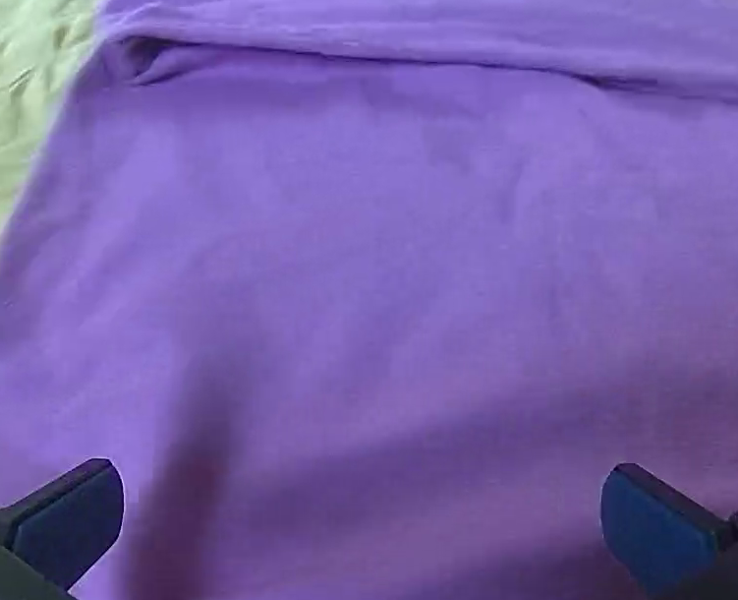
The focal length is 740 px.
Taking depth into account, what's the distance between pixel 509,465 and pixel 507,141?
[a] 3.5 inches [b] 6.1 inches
b

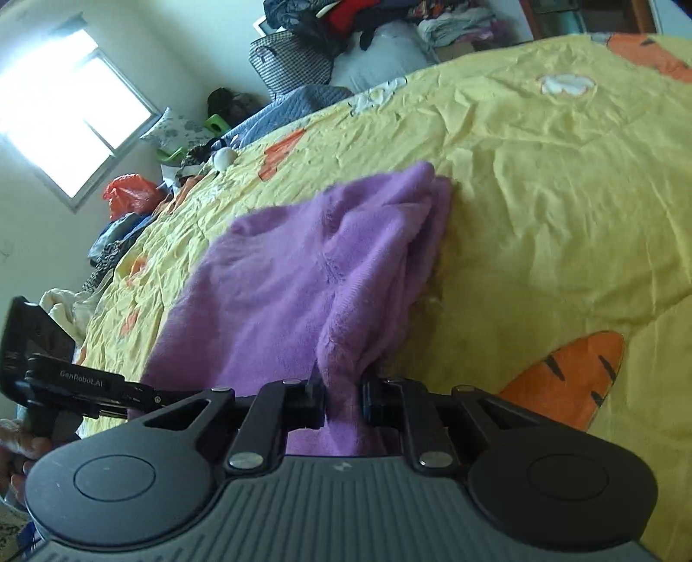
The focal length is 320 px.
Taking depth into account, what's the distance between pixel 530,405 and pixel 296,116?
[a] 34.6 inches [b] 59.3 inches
a

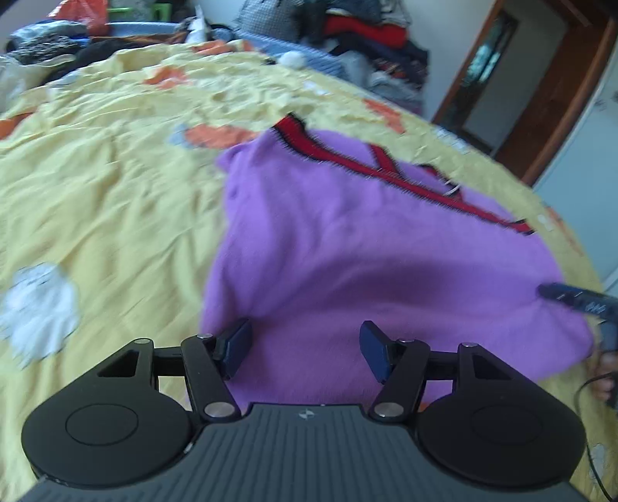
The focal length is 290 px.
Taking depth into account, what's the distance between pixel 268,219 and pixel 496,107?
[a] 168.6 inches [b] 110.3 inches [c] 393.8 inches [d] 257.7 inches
a

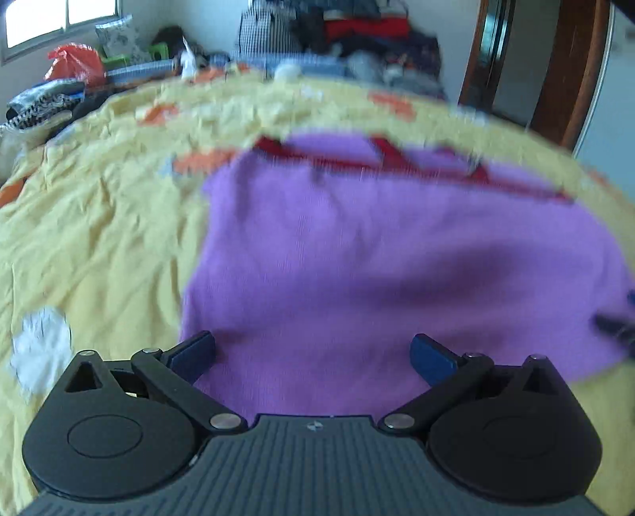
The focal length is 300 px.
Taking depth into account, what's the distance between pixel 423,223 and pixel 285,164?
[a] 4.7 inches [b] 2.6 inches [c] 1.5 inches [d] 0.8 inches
a

